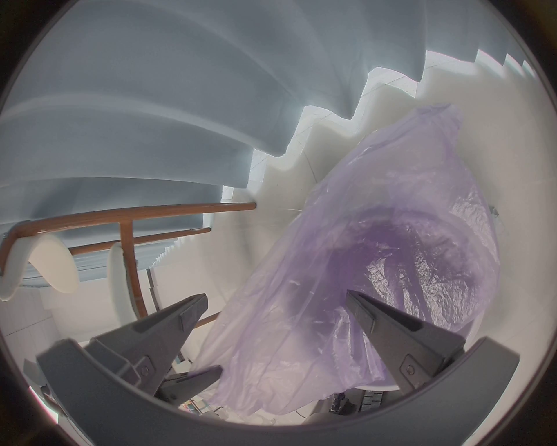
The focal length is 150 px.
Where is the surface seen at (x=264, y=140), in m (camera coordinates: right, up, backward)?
(-0.032, 0.187, -0.313)

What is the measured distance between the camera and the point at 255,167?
505mm

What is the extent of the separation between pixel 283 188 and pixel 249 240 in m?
0.208

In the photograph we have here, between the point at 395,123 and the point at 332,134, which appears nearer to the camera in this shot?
the point at 395,123

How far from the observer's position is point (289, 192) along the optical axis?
430 mm

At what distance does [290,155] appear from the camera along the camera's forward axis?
0.424 meters

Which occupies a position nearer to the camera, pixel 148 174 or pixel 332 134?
pixel 148 174

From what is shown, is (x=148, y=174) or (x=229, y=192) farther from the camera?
(x=229, y=192)

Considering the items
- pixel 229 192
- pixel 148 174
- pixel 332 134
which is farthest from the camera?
pixel 229 192

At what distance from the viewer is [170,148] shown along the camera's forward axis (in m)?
0.260

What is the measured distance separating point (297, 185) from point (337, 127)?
19.5cm

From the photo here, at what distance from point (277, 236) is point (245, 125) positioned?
0.971 feet

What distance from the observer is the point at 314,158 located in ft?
1.276

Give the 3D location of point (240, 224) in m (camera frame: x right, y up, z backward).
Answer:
(-0.135, -0.002, -0.529)

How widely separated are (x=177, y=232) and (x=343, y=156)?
672 millimetres

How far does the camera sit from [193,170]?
326 millimetres

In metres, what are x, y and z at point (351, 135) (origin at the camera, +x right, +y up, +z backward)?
(0.185, 0.223, -0.324)

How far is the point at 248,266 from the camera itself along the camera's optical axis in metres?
0.501

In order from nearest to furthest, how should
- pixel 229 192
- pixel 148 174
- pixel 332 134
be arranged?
pixel 148 174, pixel 332 134, pixel 229 192

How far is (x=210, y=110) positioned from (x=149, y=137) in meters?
0.146

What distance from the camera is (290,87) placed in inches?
10.40

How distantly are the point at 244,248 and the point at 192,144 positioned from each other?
0.354 meters

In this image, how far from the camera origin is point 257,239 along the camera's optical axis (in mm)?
475
